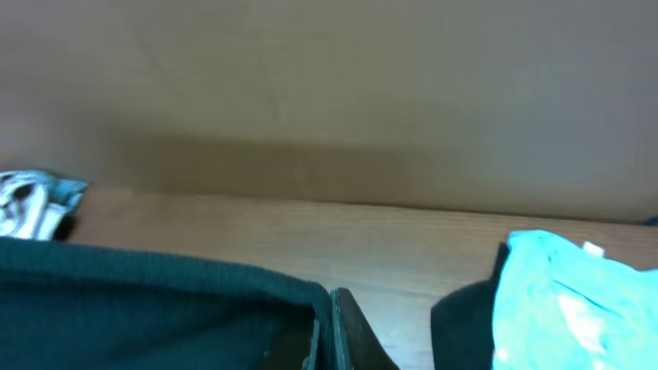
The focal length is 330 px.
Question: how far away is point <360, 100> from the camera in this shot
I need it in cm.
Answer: about 43.7cm

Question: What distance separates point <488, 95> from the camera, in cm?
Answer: about 40.1cm

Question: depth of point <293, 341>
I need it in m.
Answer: about 0.062m

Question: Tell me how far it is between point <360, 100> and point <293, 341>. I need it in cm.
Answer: about 40.3cm

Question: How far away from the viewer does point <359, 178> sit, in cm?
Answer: about 60.0cm

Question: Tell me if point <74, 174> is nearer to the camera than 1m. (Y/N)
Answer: Y

